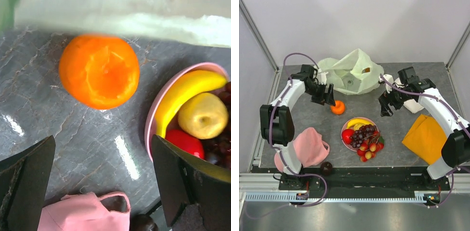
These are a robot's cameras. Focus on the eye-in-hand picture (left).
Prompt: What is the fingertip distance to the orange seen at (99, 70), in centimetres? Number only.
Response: 7.1

